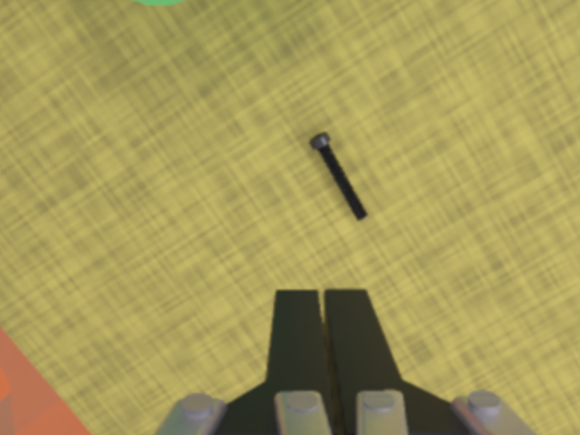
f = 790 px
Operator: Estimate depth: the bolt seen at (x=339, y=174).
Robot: ~34.3cm.
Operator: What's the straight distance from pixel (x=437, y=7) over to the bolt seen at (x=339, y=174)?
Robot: ~8.0cm.
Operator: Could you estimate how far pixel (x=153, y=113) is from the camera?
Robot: ~33.9cm.
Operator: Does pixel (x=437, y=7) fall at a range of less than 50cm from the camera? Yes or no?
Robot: Yes.
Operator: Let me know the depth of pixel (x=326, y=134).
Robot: ~33.7cm.
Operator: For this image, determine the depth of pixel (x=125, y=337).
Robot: ~37.2cm.
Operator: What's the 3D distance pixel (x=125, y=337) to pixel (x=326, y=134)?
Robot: ~13.7cm.
